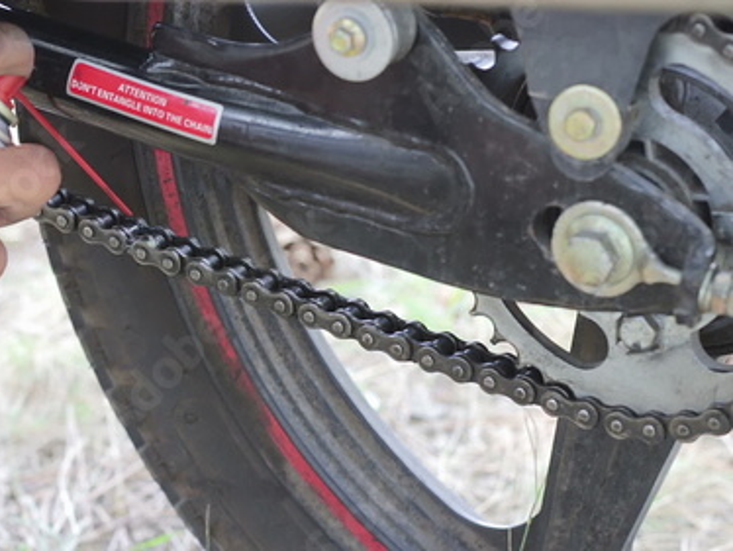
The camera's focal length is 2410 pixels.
> Please, the length of the warning label sticker (cm)? Reply in plain English.
Tip to tip, the warning label sticker measures about 6.3 cm.
> Please tell me the depth of the warning label sticker as seen from the camera. Use cm. Reply in plain English.
The image puts the warning label sticker at a depth of 96.7 cm.
